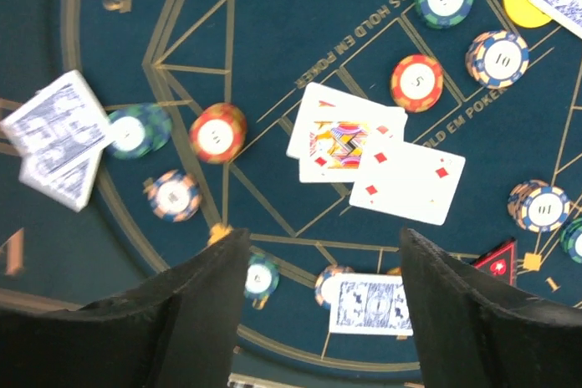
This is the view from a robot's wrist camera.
1. Which answer, left or right, is the mistaken side of the gripper where the yellow disc seen at (x=521, y=7) sits in the camera view?
Options: right | left
left
2. If a conveyor moved the red-edged triangular marker seen at (x=498, y=262) sideways until it reached the gripper, would it carry the red-edged triangular marker seen at (x=498, y=262) right or left in the camera image?
Options: left | right
left
3. Suppose a robot drags the yellow disc seen at (x=521, y=7) a little to the right. Relative to the image, is that away from the centre or toward the centre?
Options: away from the centre | toward the centre
away from the centre
